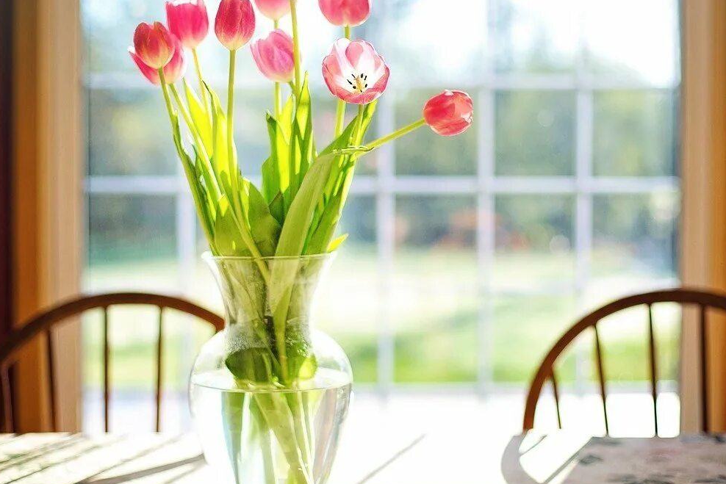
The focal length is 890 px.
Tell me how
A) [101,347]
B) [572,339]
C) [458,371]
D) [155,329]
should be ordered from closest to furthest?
1. [572,339]
2. [101,347]
3. [155,329]
4. [458,371]

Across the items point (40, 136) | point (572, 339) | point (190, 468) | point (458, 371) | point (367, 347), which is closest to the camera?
point (190, 468)

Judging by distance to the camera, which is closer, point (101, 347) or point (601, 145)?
point (601, 145)

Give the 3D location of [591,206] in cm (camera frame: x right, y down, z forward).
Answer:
(68, -10, 260)

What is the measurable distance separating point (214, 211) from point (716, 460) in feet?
2.32

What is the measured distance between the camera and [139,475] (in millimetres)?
1087

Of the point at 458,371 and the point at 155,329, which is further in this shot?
the point at 458,371

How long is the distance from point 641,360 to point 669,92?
5.37ft

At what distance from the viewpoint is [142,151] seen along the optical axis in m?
2.62

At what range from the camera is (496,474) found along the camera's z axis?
42.0 inches

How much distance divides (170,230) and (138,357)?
1.79 meters

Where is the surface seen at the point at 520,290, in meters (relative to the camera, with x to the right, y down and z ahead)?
(0.46, 0.14, 2.58)

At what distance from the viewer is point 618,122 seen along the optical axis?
2.57 m

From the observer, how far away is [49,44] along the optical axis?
241cm

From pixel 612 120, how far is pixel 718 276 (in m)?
0.55

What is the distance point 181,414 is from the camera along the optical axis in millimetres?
2776

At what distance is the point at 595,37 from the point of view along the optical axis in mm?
2571

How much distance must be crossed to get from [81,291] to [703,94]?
178 cm

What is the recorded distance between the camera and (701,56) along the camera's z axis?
2355mm

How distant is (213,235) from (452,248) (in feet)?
6.10

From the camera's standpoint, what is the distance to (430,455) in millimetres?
1153

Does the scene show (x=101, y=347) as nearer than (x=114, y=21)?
No

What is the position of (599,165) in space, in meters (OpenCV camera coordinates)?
(0.70, -0.23, 2.60)
